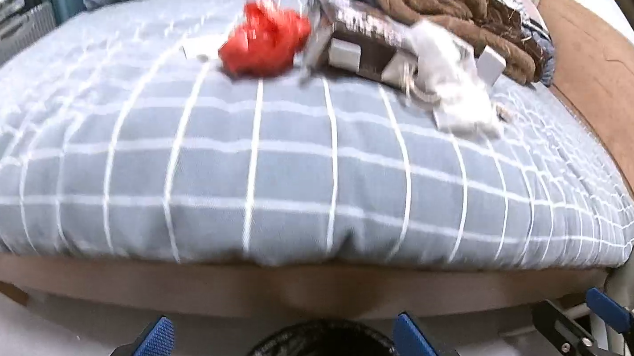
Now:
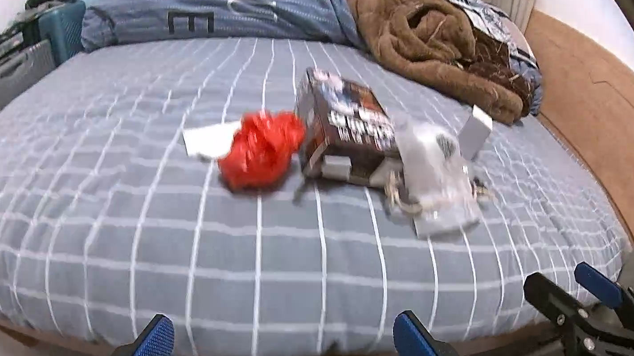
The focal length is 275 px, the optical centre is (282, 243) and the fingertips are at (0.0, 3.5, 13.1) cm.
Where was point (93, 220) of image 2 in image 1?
[79, 112]
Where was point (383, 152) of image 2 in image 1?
[394, 47]
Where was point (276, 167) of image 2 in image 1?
[279, 47]
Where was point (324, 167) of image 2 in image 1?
[332, 52]
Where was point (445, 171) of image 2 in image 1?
[462, 70]
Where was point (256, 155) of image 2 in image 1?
[258, 34]
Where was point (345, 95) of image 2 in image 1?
[353, 7]
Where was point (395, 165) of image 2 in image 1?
[409, 59]
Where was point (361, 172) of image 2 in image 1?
[372, 67]
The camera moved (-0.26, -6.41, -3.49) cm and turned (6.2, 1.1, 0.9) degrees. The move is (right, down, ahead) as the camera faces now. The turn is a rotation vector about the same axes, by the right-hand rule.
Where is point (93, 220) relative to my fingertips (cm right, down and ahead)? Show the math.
In image 1: (79, 112)
Lens distortion: too large to triangulate
Depth: about 20.1 cm
Right of the camera: about -16.7 cm
Down from the camera: about -2.1 cm
Offset = (right, down, depth) - fingertips = (-16.7, -2.1, 20.1) - (0.0, 3.5, 13.1) = (-16.7, -5.6, 7.0) cm
Between the fingers? no
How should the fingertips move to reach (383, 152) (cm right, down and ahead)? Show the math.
In image 1: (394, 47)
Lens distortion: too large to triangulate
Depth: about 22.4 cm
Right of the camera: about 9.1 cm
Down from the camera: about -8.1 cm
Offset = (right, down, depth) - fingertips = (9.1, -8.1, 22.4) - (0.0, 3.5, 13.1) = (9.1, -11.6, 9.3) cm
Between the fingers? no
